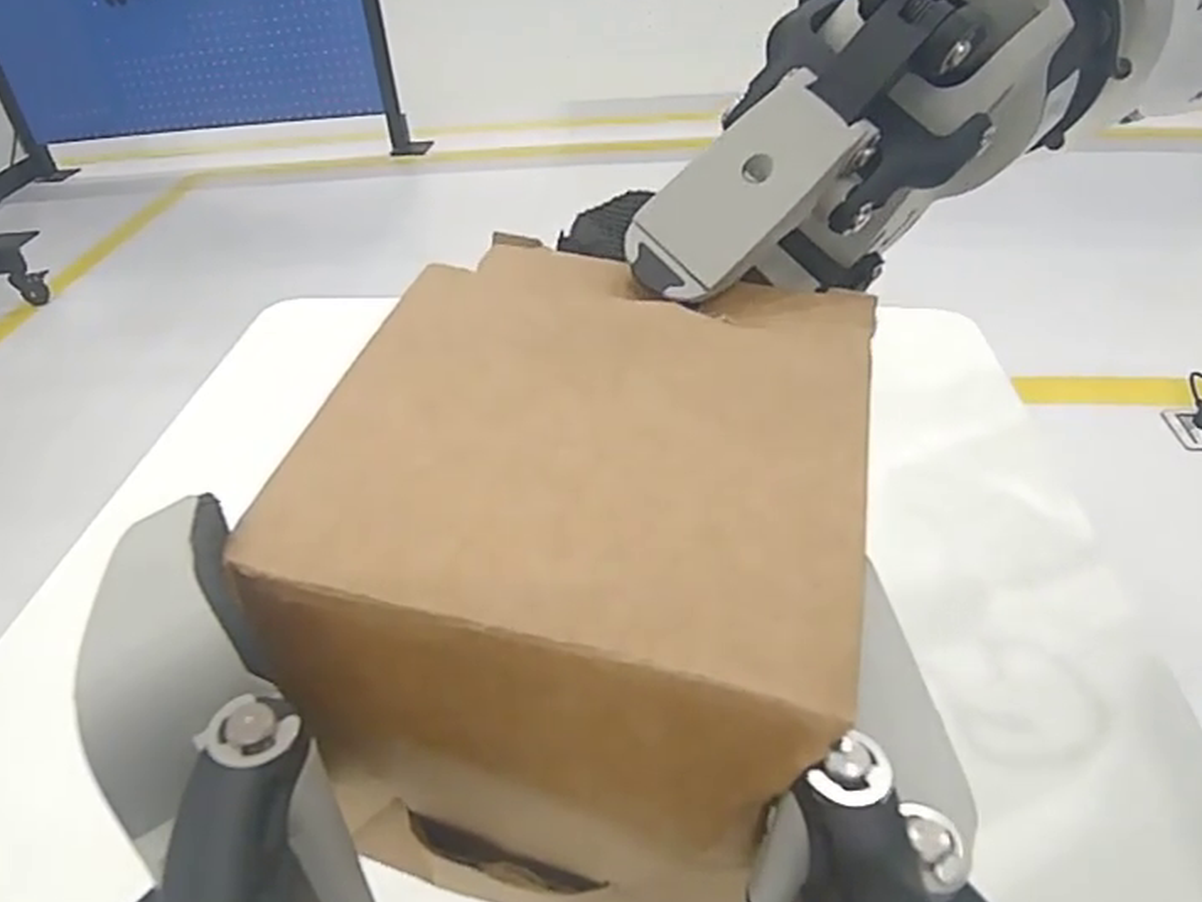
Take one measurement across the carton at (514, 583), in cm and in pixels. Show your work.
Actual size: about 7.5 cm
Opposite edges: (232, 536), (858, 641)
Apparent size = sqrt((858 - 232)^2 + (641 - 536)^2) = 635 px
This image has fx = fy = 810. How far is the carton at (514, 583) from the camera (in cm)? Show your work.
Depth = focal length * actual size / apparent size = 810 * 7.5 / 635 = 9.6 cm
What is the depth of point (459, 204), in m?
2.549
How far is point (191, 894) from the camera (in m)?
0.072
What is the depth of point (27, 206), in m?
3.043
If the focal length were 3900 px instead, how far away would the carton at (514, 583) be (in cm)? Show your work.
Depth = focal length * actual size / apparent size = 3900 * 7.5 / 635 = 46.1 cm
